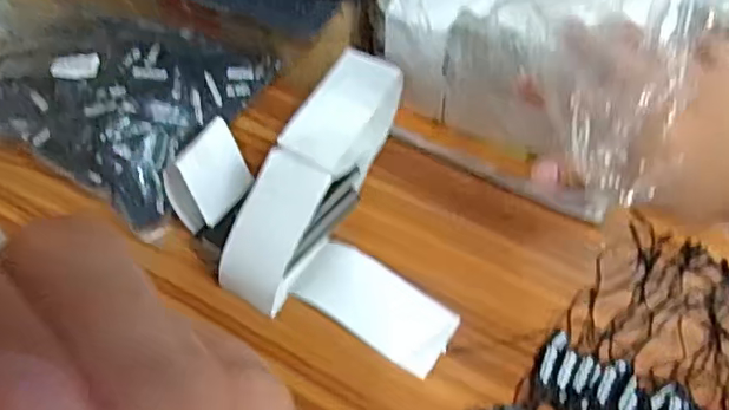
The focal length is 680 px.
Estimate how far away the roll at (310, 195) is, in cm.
43.8
